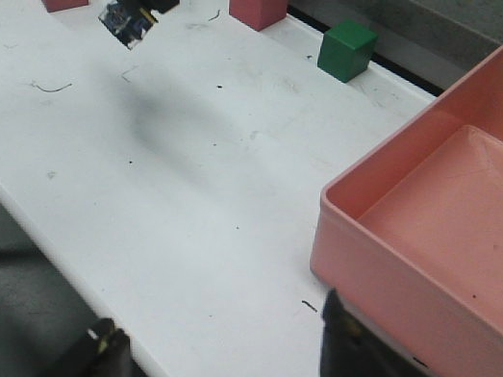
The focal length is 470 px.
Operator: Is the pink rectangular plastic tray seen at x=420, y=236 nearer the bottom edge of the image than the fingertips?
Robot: no
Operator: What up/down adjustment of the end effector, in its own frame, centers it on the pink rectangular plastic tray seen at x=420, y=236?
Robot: down: 10.5 centimetres
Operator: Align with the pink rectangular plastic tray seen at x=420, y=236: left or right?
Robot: right
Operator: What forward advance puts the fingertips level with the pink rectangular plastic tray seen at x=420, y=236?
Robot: approx. 32.9 centimetres
